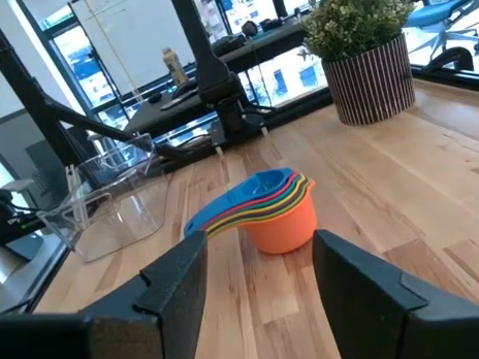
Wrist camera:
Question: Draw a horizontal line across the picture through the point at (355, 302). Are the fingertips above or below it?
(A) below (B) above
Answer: B

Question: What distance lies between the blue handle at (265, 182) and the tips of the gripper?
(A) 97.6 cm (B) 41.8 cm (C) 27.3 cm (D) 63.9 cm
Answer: C

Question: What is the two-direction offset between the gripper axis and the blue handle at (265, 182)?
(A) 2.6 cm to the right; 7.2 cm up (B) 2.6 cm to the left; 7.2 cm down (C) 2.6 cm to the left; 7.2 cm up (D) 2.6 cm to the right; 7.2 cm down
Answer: D

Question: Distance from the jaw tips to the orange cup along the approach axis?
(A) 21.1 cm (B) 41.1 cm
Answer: A

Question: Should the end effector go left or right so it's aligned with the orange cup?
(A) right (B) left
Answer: A

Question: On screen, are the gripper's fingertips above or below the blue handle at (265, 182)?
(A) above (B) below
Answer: B

